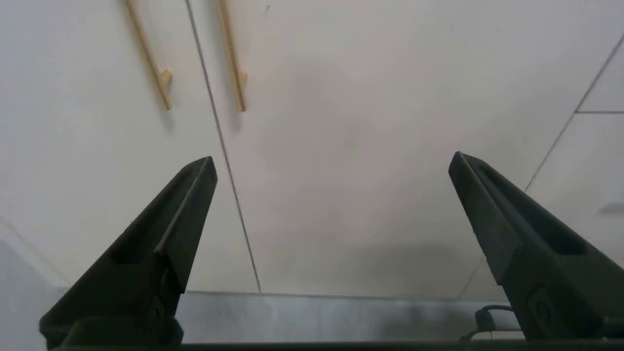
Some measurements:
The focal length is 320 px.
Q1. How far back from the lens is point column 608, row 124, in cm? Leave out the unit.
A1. 34.7

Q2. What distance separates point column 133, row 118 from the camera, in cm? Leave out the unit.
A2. 36.3

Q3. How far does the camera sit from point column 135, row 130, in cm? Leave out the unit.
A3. 37.5

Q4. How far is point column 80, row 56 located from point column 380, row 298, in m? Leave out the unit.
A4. 0.732

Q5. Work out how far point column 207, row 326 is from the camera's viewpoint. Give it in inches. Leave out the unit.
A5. 29.2

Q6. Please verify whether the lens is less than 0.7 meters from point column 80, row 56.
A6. Yes.

